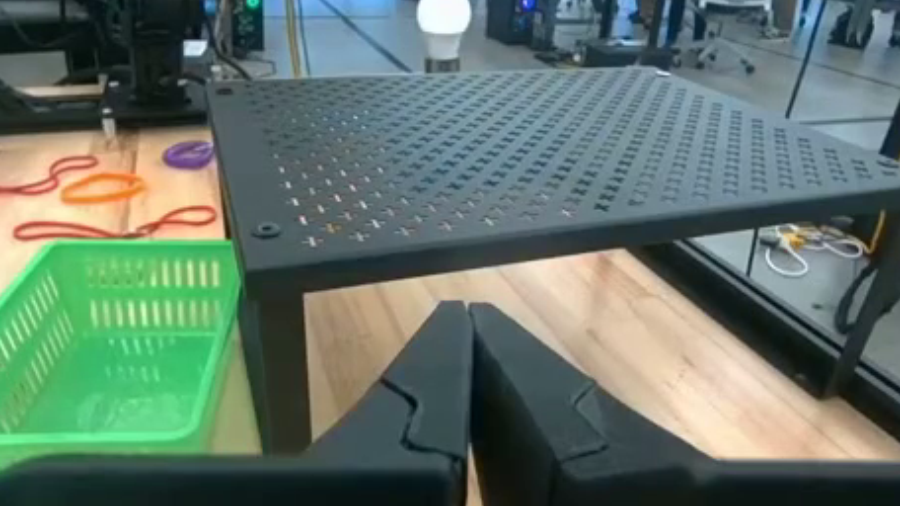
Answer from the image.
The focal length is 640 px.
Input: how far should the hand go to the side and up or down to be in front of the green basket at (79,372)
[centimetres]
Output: 19.1cm left, then 14.3cm down.
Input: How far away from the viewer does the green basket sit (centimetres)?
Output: ~34.3cm.
